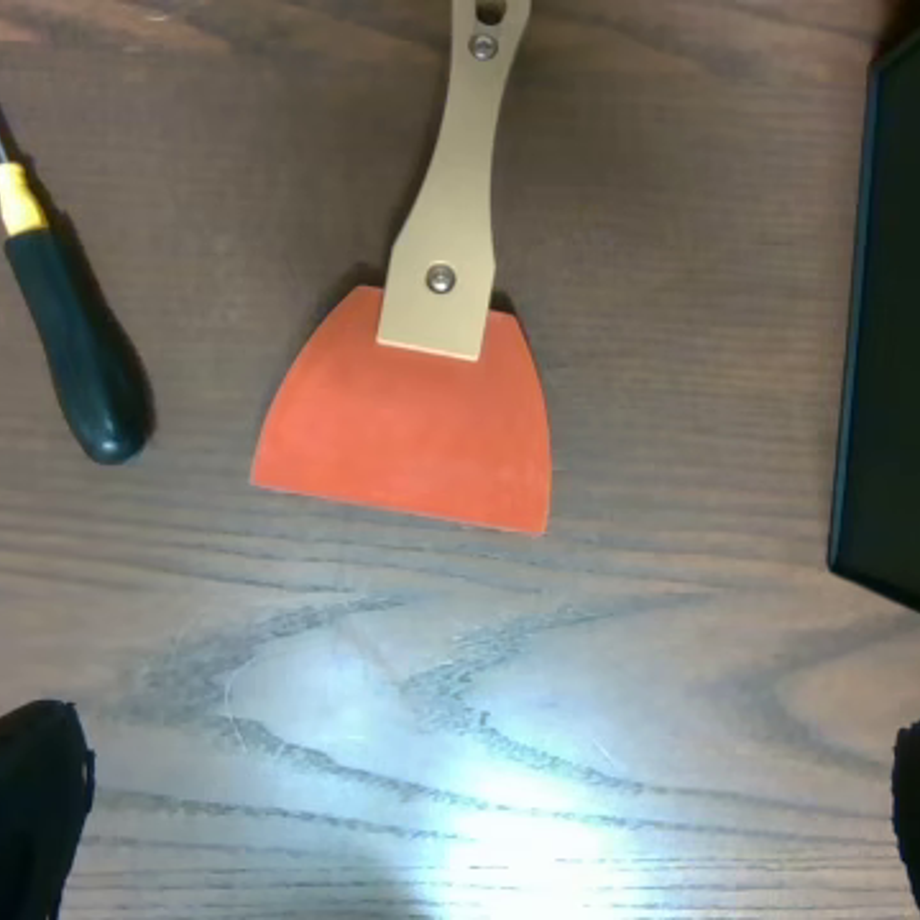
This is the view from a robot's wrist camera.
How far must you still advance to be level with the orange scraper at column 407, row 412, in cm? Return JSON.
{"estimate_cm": 17.8}

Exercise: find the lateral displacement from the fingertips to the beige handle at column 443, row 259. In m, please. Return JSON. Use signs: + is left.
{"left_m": 0.017}

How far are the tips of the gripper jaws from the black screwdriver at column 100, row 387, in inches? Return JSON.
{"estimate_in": 8.3}

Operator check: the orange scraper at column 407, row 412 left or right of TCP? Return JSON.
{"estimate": "left"}

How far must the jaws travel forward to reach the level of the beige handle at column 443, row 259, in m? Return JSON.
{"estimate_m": 0.197}

